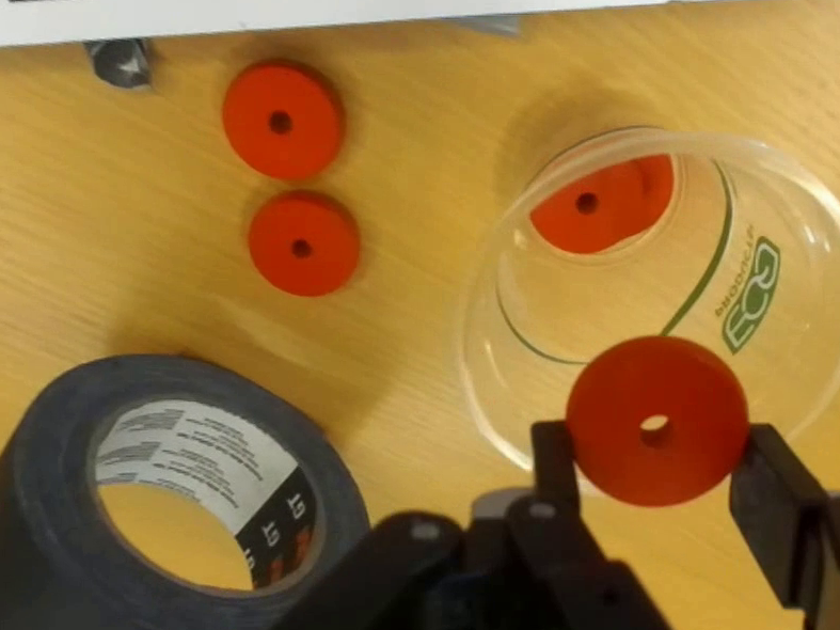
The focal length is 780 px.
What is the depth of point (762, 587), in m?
0.389
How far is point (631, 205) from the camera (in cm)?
25.6
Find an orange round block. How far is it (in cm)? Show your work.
Position in the image: (645, 443)
Endpoints: (636, 338), (680, 502)
Size in the image = sqrt((680 - 636)**2 + (502 - 338)**2) = 170 px
Actual size ~ 3.7 cm
Distance from the camera = focal length * actual size / size in the image = 780 * 3.7 / 170 = 17.0 cm
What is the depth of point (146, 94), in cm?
24.7
